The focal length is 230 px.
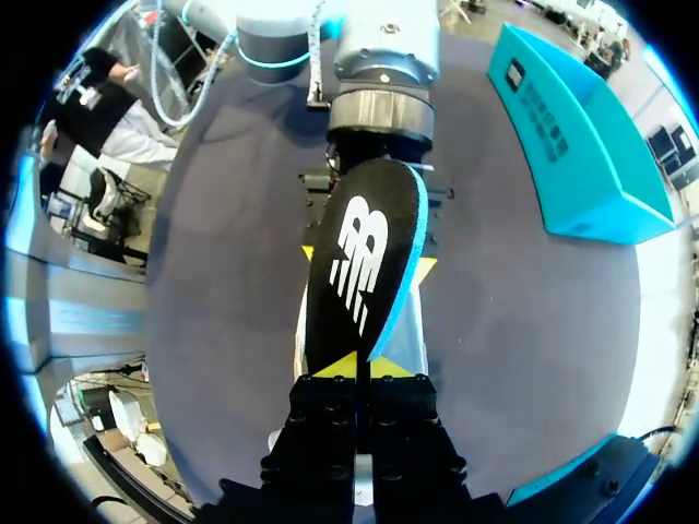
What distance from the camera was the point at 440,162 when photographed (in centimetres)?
26.3

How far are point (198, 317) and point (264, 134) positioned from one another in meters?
0.29

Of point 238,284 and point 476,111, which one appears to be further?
point 476,111

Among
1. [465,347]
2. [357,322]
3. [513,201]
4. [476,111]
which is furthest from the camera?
[476,111]

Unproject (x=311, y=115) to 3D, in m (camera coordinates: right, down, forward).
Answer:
(-0.082, -0.236, 0.290)

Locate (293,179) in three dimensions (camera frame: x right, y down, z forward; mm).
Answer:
(-93, -115, 272)

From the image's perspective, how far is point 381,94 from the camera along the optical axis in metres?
0.10

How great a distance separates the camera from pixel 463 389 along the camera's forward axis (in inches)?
8.61

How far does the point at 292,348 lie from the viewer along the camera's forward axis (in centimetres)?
23.9

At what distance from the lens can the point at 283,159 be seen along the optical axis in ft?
0.92

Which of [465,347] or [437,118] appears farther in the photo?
[437,118]

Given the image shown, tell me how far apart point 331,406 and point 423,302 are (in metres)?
0.18

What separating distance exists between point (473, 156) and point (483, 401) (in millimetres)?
314

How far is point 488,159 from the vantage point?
0.26 m

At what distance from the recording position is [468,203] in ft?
0.83

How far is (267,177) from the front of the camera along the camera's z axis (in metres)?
0.28

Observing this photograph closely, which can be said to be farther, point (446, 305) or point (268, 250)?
point (268, 250)

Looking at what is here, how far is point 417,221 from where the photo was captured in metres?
0.08

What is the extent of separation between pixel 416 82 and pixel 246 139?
0.28 meters

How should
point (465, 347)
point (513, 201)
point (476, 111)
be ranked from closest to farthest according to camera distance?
point (465, 347) < point (513, 201) < point (476, 111)

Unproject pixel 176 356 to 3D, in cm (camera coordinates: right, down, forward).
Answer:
(-28.9, 13.5, 24.5)

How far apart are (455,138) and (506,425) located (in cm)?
39.6

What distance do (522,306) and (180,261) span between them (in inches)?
18.71
